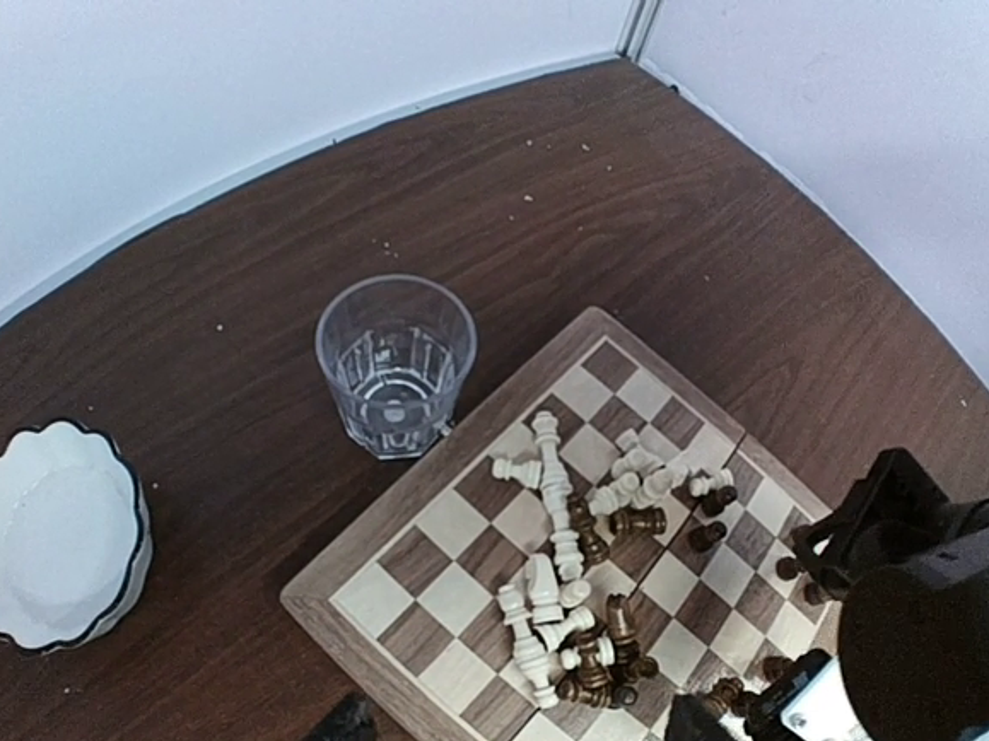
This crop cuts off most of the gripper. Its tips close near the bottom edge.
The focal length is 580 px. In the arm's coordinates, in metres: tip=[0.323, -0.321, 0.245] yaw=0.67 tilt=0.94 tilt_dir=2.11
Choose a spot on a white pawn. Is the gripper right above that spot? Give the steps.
White pawn: pixel (578, 622)
Where the gripper would land: (451, 716)
Offset right in the image ≈ 0.065 m
Offset up in the image ≈ 0.052 m
Image right, in the arm's axes = (cos(yaw), sin(yaw)) = (cos(0.67), sin(0.67)) = (0.784, 0.621)
Image up, in the arm's axes = (-sin(yaw), cos(yaw)) = (-0.621, 0.784)
Move = offset right × image right + offset up × image up = 0.065 × (0.784, 0.621) + 0.052 × (-0.621, 0.784) = (0.019, 0.081) m
Goal = tip + move = (0.323, -0.321) + (0.019, 0.081) = (0.342, -0.240) m
Length of the move = √(0.019² + 0.081²) = 0.083 m
Lined up (within 0.02 m)? 0.083 ≥ 0.02, so no
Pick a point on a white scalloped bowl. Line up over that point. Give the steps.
White scalloped bowl: pixel (53, 528)
Where the gripper would land: (451, 716)
Offset right in the image ≈ -0.261 m
Offset up in the image ≈ 0.078 m
Image right, in the arm's axes = (cos(yaw), sin(yaw)) = (cos(0.67), sin(0.67)) = (0.784, 0.621)
Image up, in the arm's axes = (-sin(yaw), cos(yaw)) = (-0.621, 0.784)
Move = offset right × image right + offset up × image up = -0.261 × (0.784, 0.621) + 0.078 × (-0.621, 0.784) = (-0.253, -0.101) m
Goal = tip + move = (0.323, -0.321) + (-0.253, -0.101) = (0.070, -0.422) m
Length of the move = √((-0.253)² + (-0.101)²) = 0.272 m
Lined up before moving (within 0.02 m)? 0.272 ≥ 0.02, so no
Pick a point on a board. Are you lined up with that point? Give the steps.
Board: pixel (395, 598)
Where the gripper would land: (451, 716)
Offset right in the image ≈ -0.032 m
Offset up in the image ≈ 0.062 m
Image right, in the arm's axes = (cos(yaw), sin(yaw)) = (cos(0.67), sin(0.67)) = (0.784, 0.621)
Image up, in the arm's axes = (-sin(yaw), cos(yaw)) = (-0.621, 0.784)
Move = offset right × image right + offset up × image up = -0.032 × (0.784, 0.621) + 0.062 × (-0.621, 0.784) = (-0.064, 0.029) m
Goal = tip + move = (0.323, -0.321) + (-0.064, 0.029) = (0.259, -0.292) m
Length of the move = √((-0.064)² + 0.029²) = 0.070 m
Lined up (within 0.02 m)? 0.070 ≥ 0.02, so no
